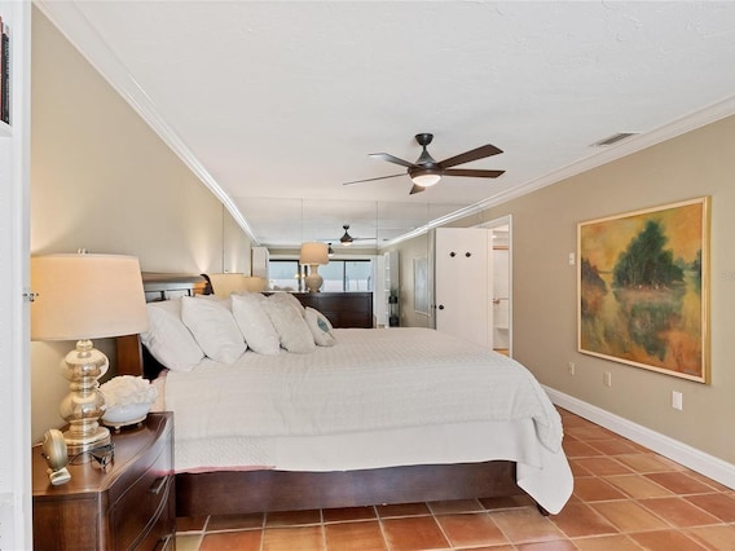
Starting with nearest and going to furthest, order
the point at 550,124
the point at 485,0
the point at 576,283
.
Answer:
the point at 485,0 < the point at 550,124 < the point at 576,283

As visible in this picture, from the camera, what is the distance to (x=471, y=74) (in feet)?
7.35

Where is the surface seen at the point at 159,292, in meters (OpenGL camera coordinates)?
(-1.33, -0.11, -2.53)

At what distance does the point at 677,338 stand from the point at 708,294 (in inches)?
15.4

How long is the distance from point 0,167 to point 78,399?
84cm

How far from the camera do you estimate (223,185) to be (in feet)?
15.2

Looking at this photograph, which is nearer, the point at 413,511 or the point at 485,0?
the point at 485,0

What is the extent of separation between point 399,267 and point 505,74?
387cm

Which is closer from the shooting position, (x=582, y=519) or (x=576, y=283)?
(x=582, y=519)

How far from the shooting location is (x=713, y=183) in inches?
111

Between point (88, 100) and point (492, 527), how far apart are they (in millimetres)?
2989

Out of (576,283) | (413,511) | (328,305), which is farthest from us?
(328,305)

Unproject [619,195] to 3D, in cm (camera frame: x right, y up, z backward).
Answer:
(217, 69, -358)

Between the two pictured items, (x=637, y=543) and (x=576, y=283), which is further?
(x=576, y=283)

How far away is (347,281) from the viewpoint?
567 cm

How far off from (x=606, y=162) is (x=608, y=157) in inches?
2.7

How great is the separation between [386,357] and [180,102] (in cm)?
204

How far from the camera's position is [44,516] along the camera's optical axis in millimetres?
1068

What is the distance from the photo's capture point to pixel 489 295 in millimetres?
5921

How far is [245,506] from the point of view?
6.73 feet

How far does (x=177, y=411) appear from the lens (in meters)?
1.92

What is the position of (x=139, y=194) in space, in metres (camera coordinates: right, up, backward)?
(-1.44, 0.51, -2.48)

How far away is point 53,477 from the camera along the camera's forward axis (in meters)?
1.11
